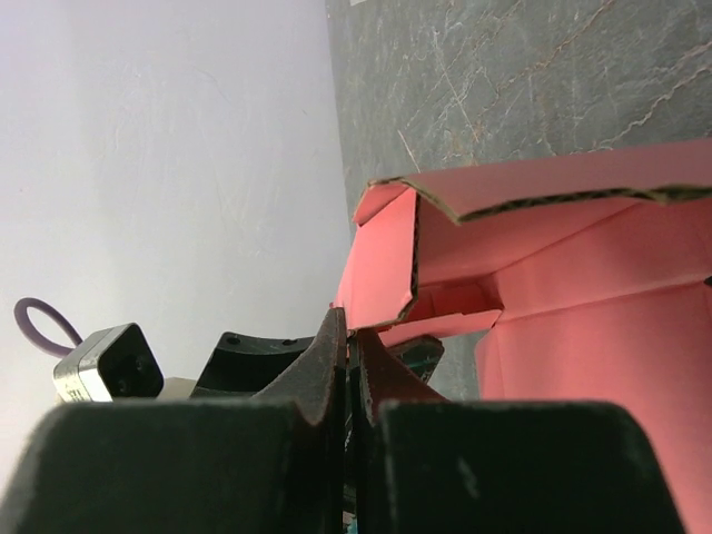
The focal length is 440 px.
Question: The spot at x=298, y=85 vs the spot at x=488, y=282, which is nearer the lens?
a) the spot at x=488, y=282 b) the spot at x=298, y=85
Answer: a

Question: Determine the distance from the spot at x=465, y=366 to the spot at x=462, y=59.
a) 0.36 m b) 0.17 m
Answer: b

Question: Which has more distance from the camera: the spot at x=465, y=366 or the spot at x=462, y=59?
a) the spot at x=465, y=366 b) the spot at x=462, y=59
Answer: a

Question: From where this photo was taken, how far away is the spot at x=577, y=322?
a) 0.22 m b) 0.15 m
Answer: b

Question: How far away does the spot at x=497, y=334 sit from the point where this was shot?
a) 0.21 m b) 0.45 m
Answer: a

